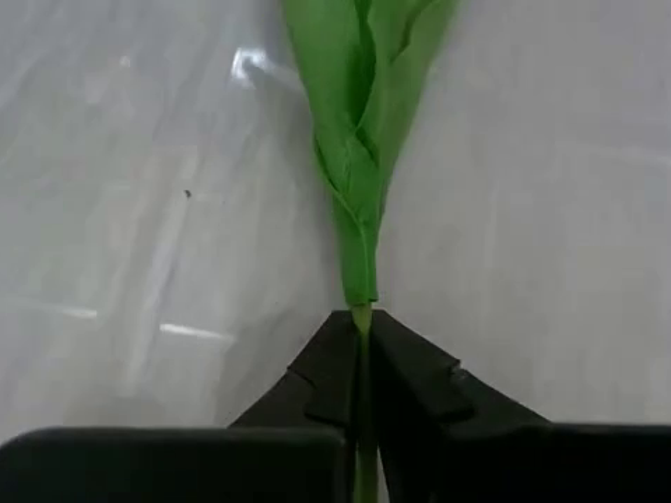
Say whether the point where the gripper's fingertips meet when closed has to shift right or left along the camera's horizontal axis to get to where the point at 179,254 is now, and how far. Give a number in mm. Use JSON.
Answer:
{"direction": "left", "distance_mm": 44}

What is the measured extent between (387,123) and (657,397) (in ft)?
0.325

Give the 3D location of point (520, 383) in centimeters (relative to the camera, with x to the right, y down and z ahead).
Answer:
(4.7, 3.3, 11.6)

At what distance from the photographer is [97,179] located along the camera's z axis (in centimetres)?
11.4

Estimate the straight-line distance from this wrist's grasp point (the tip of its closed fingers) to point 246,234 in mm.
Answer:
37

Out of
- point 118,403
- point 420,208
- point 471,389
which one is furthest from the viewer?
point 420,208

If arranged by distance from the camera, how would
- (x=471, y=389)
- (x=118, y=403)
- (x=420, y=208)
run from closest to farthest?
1. (x=471, y=389)
2. (x=118, y=403)
3. (x=420, y=208)

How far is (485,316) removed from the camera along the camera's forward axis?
119 millimetres

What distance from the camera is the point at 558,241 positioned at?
126 mm

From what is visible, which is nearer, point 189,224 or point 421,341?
point 421,341

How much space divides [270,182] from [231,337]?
0.042 metres

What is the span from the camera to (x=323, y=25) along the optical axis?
11.5 cm

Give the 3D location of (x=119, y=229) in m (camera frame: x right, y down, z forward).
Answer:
(-0.055, -0.005, 0.112)

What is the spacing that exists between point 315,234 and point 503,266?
0.051 meters

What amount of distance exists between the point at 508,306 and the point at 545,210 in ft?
0.099

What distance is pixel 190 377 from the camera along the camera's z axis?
0.347 ft

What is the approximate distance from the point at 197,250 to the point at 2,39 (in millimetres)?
82

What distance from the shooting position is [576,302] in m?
0.123

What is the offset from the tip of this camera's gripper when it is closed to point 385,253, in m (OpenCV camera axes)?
(0.008, -0.020, 0.009)

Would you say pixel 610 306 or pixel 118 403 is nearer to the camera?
pixel 118 403

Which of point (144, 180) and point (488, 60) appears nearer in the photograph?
point (144, 180)

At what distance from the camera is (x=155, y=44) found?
0.411 ft

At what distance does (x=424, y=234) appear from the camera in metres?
0.122

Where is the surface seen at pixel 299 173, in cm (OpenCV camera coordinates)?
(-1.0, -2.1, 12.2)

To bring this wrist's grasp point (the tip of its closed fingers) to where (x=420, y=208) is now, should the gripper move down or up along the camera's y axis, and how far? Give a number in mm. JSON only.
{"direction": "up", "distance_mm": 32}

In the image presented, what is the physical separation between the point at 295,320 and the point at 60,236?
6.3cm

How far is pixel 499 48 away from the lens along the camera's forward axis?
139 millimetres
